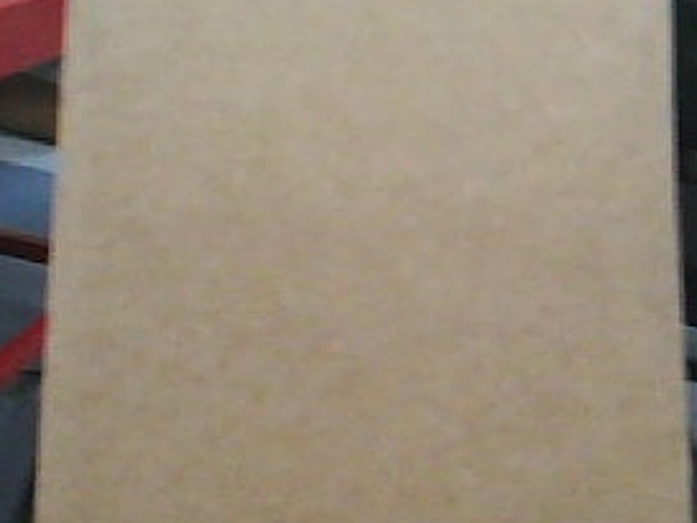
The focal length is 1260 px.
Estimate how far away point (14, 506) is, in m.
0.087
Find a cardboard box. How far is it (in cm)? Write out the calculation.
Pixel: (361, 70)
Edge pixels: (62, 170), (672, 170)
Apparent size = 672 - 62 = 610 px
Real size ~ 4.5 cm
Distance = focal length * real size / apparent size = 1260 * 4.5 / 610 = 9.3 cm
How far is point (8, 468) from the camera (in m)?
0.091
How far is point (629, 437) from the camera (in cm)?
9.1
